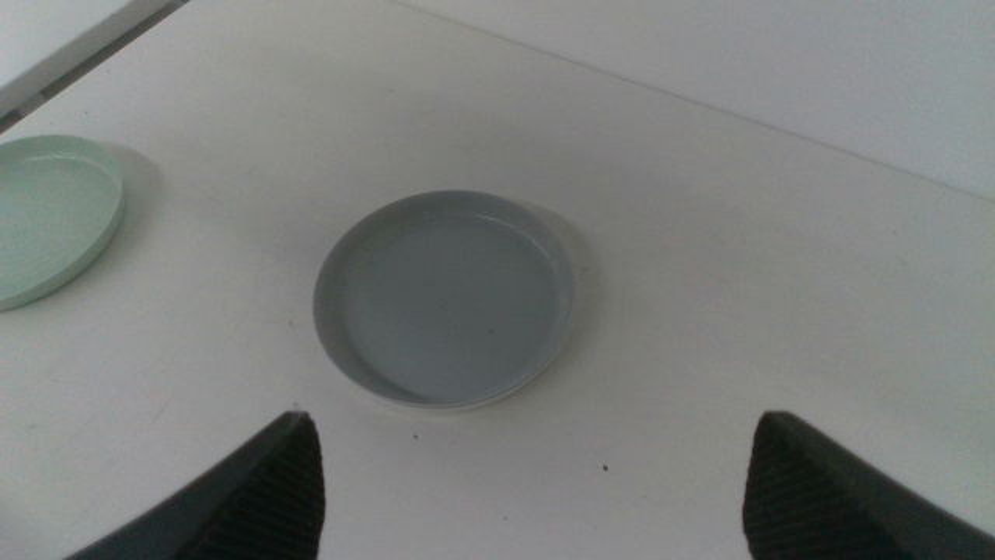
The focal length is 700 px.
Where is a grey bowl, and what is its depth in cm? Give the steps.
Position in the image: (446, 294)
Edges: (314, 299), (576, 299)
Size in pixels = 576 − 314 = 262 px
Actual size ≈ 18.5 cm
Depth = focal length × actual size / size in pixels = 700 × 18.5 / 262 = 49.4 cm
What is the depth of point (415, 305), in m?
0.506
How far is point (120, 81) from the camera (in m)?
0.686
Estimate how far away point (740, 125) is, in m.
0.596
